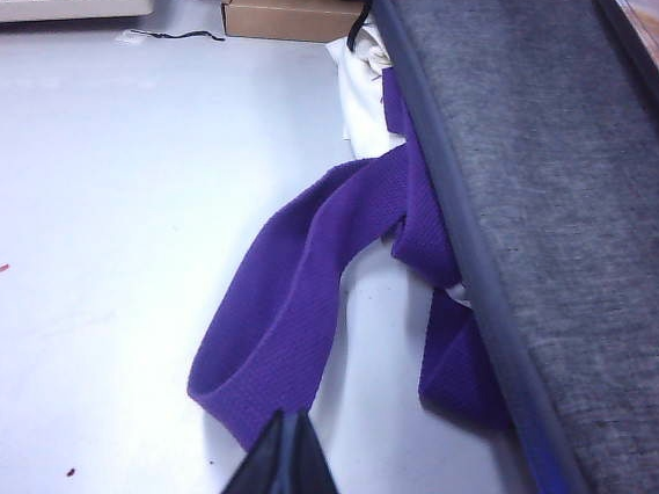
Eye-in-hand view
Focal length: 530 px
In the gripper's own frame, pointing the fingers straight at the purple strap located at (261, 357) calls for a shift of 0.021 m left and 0.064 m down.
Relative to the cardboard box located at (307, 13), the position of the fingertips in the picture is lower.
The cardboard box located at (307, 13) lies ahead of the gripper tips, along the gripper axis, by 0.407 m.
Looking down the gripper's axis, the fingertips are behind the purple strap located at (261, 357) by 0.075 m.
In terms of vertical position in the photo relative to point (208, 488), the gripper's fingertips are further up.
